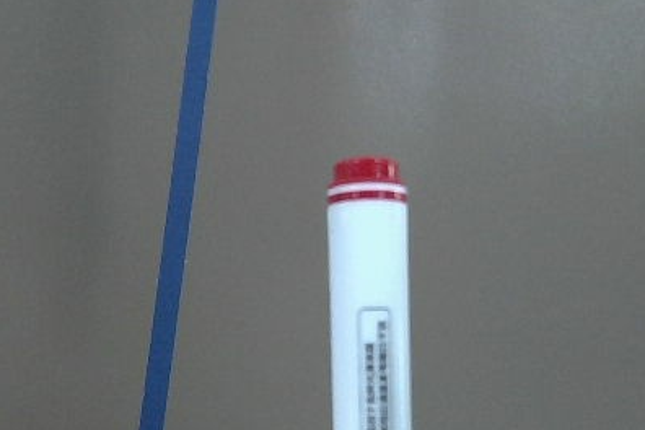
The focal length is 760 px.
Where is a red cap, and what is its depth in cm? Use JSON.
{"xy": [360, 178], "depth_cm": 13.6}
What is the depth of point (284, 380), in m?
0.33
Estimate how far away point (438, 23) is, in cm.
33.4
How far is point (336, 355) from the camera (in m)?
0.14
